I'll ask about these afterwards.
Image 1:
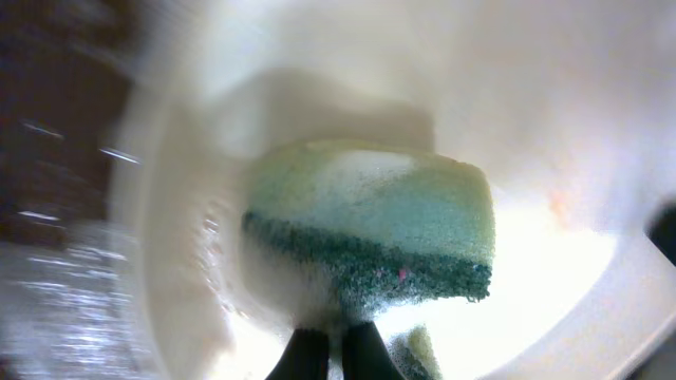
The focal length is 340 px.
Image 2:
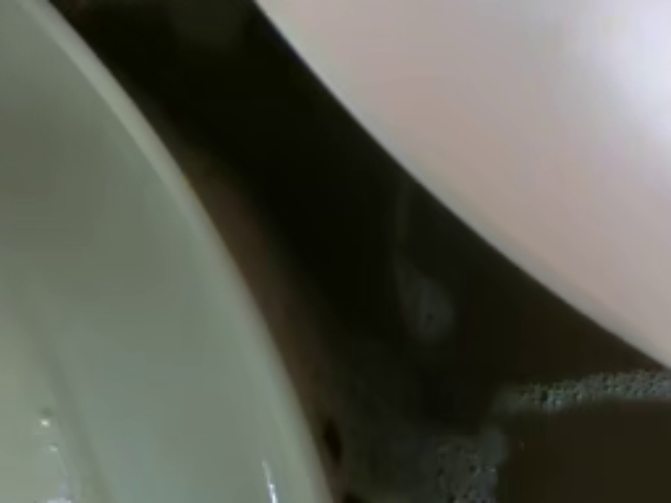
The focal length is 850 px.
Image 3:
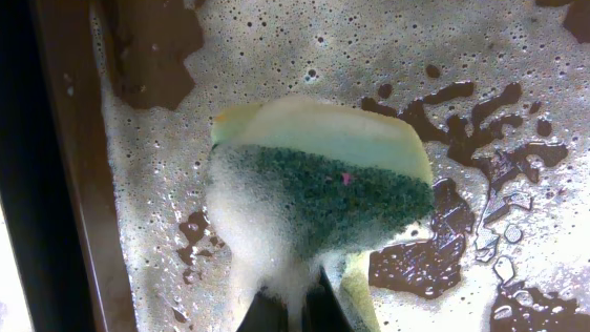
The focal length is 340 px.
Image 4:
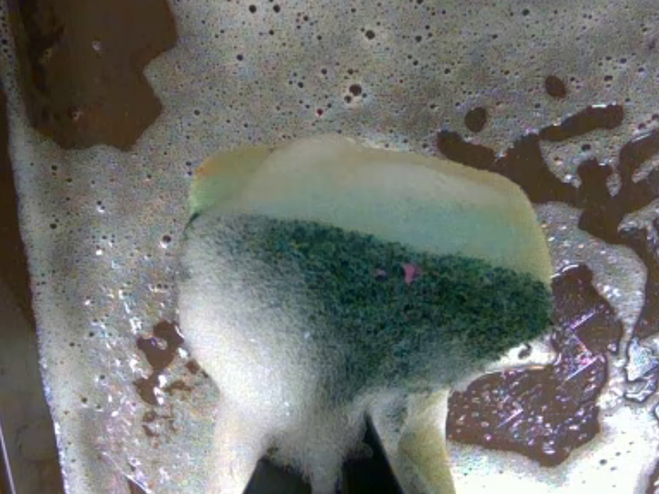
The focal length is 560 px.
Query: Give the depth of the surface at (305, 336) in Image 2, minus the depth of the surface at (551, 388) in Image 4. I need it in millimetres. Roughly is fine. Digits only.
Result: -56
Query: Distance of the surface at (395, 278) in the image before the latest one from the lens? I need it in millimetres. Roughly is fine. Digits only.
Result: 153
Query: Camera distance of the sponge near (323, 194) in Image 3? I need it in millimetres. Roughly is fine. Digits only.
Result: 83
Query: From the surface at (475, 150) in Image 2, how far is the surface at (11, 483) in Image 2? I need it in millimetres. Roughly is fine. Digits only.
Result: 74
